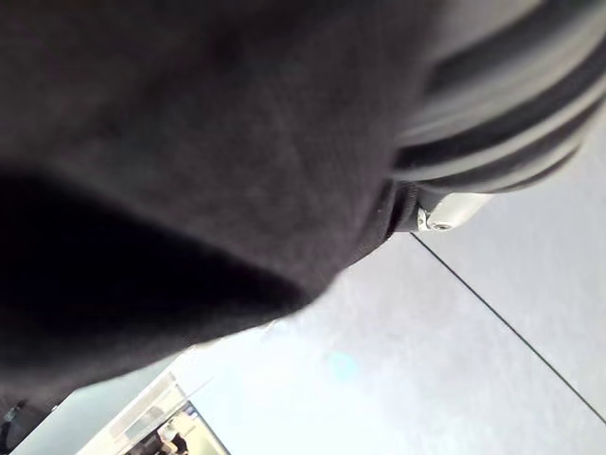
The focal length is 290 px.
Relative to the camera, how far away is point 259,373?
0.604 m

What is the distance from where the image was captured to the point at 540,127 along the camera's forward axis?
0.094 meters

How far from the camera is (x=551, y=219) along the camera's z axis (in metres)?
0.556

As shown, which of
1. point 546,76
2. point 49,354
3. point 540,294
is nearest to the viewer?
point 49,354

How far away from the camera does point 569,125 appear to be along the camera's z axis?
0.318 feet

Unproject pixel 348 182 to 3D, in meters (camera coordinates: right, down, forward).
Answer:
(0.011, -0.016, 0.083)

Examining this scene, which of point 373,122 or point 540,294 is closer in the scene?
point 373,122

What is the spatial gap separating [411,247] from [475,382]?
294 millimetres

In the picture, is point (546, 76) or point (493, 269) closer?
point (546, 76)

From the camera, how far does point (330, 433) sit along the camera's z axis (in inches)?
23.11

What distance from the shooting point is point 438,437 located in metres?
0.569

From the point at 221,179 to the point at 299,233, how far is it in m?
0.028

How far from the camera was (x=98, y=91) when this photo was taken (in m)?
0.049

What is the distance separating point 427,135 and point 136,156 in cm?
8.3

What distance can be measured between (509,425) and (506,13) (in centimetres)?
73.6

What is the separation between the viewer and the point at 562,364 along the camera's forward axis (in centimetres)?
53.9

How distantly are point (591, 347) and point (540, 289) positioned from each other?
139 millimetres

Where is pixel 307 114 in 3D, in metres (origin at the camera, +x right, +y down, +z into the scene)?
(-0.001, -0.029, 0.067)

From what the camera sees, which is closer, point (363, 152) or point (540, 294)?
point (363, 152)

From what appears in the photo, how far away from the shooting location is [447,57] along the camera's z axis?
7.5 centimetres

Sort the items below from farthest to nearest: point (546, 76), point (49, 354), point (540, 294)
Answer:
point (540, 294), point (546, 76), point (49, 354)

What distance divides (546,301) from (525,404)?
208 mm

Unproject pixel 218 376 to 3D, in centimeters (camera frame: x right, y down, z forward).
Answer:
(-19.4, 29.6, 60.6)
